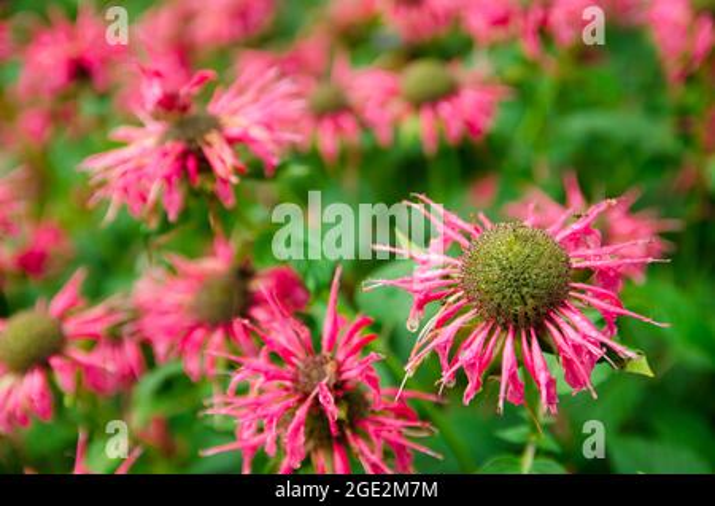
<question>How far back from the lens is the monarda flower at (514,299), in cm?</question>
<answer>23.5 cm</answer>
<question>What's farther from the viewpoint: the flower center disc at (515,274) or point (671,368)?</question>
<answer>point (671,368)</answer>
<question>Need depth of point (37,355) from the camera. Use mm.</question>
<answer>294 mm</answer>
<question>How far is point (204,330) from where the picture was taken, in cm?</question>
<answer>29.7 cm</answer>
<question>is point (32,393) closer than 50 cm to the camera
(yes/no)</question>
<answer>yes</answer>
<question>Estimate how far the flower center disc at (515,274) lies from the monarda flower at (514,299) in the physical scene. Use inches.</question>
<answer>0.2 in</answer>
